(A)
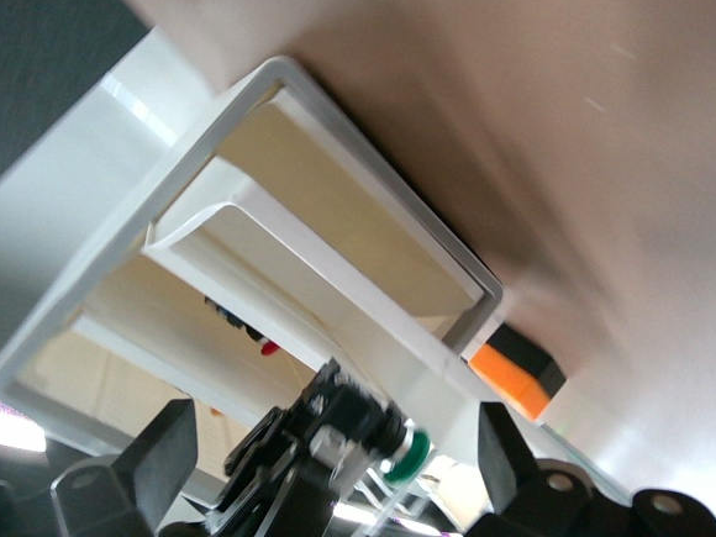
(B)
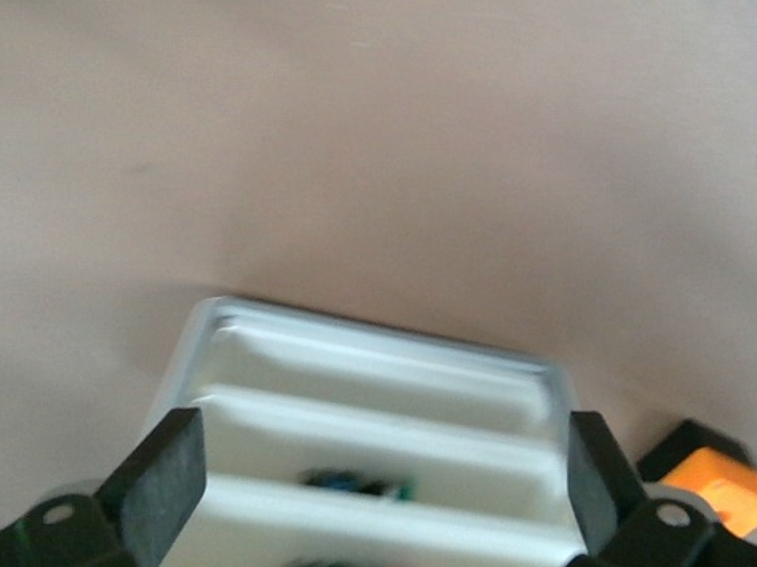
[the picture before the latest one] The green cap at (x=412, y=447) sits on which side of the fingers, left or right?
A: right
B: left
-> A: right
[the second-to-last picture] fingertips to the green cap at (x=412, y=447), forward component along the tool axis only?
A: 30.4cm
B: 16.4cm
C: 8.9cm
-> C: 8.9cm
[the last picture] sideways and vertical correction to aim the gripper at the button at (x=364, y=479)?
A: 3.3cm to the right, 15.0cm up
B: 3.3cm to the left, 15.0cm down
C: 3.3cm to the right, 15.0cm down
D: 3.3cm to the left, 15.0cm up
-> B: 3.3cm to the left, 15.0cm down
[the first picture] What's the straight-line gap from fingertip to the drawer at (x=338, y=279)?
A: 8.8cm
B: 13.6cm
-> A: 8.8cm
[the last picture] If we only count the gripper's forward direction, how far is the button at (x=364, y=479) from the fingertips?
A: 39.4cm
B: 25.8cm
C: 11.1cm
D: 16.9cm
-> B: 25.8cm
